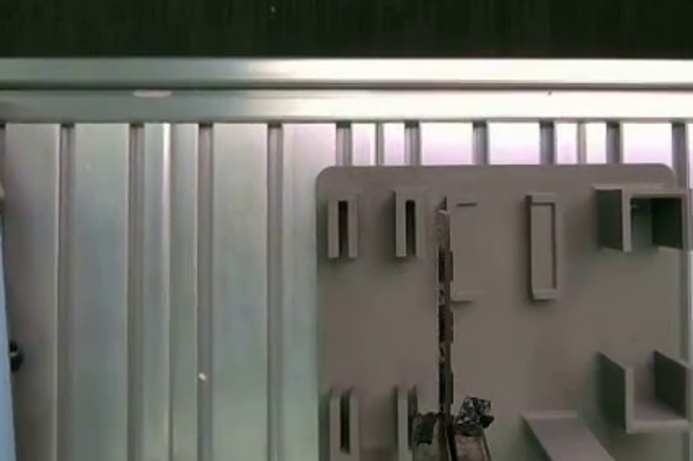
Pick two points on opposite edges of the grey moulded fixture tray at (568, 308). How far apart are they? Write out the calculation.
True span ≈ 21.0 cm
Edge pixels: (318, 336), (683, 333)
Apparent span = √((683 − 318)² + (336 − 333)²) = 365 px
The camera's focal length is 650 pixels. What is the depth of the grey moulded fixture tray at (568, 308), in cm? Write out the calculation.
Depth = focal length × true span ÷ apparent span = 650 × 21.0 ÷ 365 = 37.4 cm
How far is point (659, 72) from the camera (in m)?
0.382
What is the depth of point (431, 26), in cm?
119.0
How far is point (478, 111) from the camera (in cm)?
37.8
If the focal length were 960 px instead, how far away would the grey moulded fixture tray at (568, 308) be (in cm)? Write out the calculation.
Depth = focal length × true span ÷ apparent span = 960 × 21.0 ÷ 365 = 55.2 cm
